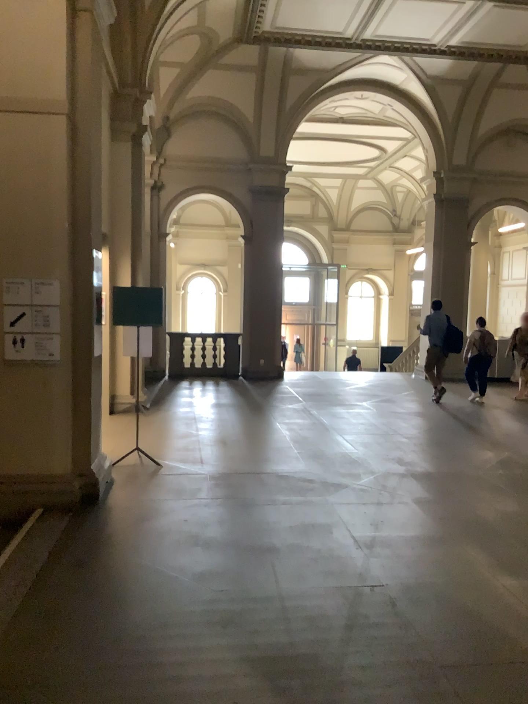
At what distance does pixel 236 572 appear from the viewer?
361 centimetres

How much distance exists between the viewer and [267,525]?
4.38 metres

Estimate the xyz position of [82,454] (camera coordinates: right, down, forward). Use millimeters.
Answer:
(-1502, 911, 4902)

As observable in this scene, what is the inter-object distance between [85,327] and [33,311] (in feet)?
1.38

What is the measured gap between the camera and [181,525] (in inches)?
171

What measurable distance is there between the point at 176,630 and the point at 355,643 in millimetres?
889

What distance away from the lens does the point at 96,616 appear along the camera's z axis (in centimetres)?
308

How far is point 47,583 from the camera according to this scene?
3438 millimetres

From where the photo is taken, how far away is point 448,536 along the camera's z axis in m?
4.27

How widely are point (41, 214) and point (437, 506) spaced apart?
3.97 meters

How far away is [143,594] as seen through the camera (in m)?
3.31

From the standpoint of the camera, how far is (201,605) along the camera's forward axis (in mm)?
3203

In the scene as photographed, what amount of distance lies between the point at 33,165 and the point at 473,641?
173 inches

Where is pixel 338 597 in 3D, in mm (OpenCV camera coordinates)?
(428, 1433, 3342)

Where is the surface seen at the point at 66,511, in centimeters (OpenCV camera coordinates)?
(-153, 130, 458)

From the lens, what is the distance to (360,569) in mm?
3697

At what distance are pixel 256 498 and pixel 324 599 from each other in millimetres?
1736
